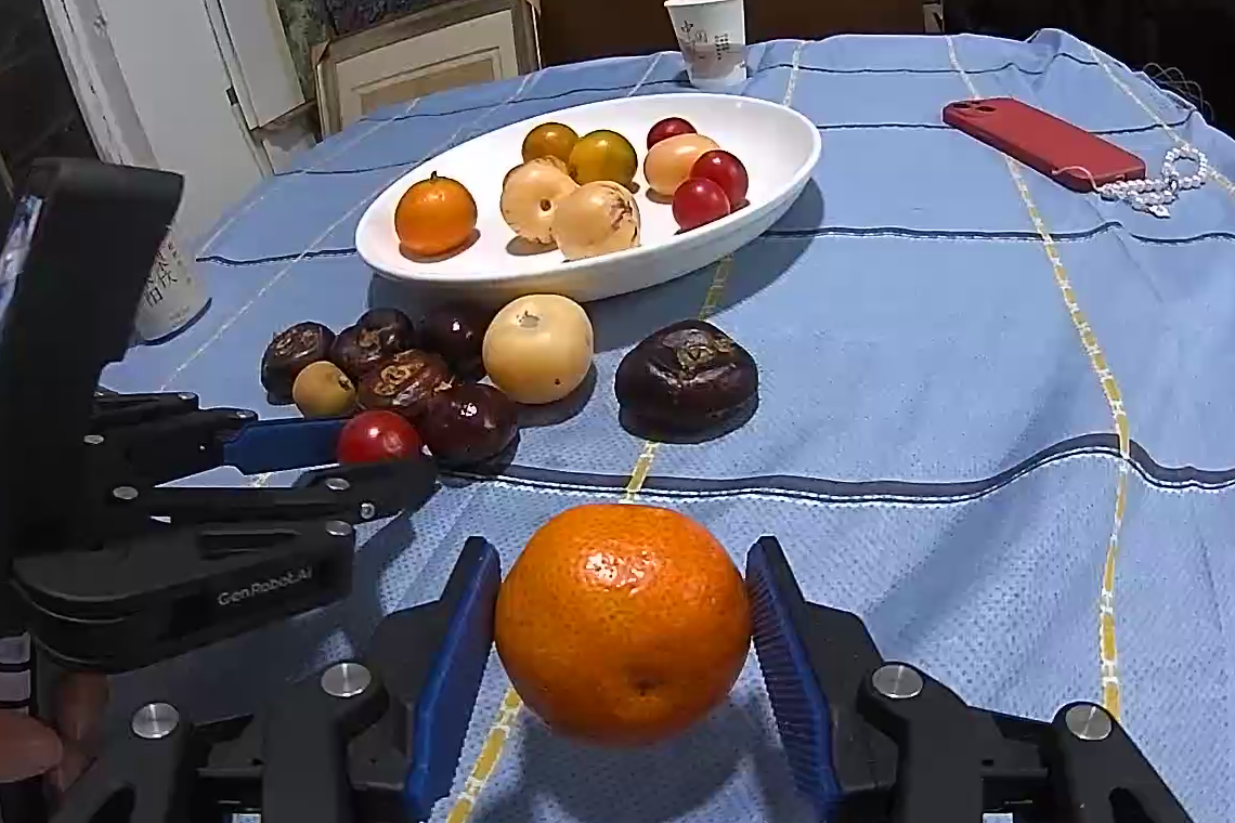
After trading the spots of the red phone and the orange seen at 623,631, which way would the orange seen at 623,631 have moved in the picture, right or left? Right
Cropping steadily from the right border, which object starts losing pixels first: the pale round fruit seen at 540,338 or the red phone? The red phone
To drag a selection box from the center of the pale round fruit seen at 540,338 to the center of the orange seen at 623,631 in top-origin pixel coordinates, would the y displacement be negative or positive? Positive
If this photo were converted to a disparity image with closer points shown lighter, which would be darker, the orange seen at 623,631 or the red phone? The red phone
